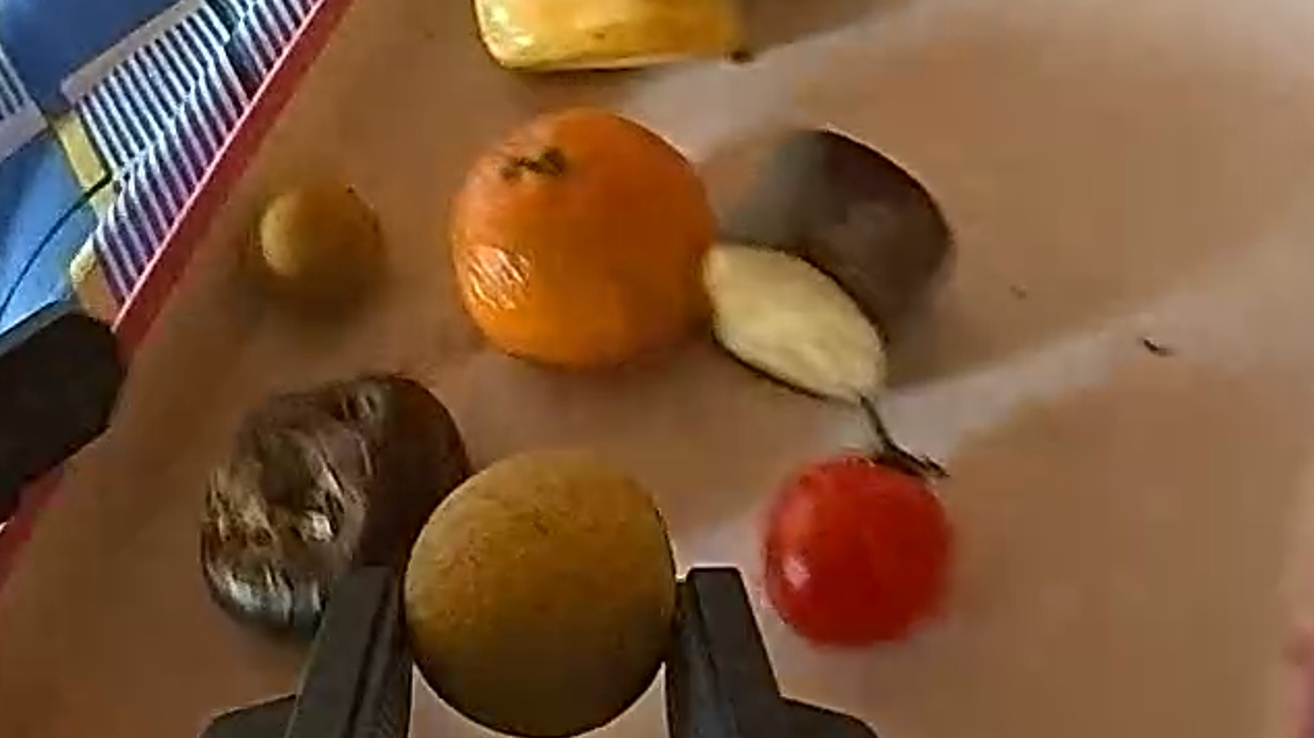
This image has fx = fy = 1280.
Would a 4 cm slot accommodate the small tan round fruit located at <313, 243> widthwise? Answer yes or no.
Yes
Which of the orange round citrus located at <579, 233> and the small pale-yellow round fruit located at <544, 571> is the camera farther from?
The orange round citrus
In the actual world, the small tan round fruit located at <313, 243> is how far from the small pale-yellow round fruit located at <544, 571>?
11.9 cm
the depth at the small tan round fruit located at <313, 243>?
21.7 cm
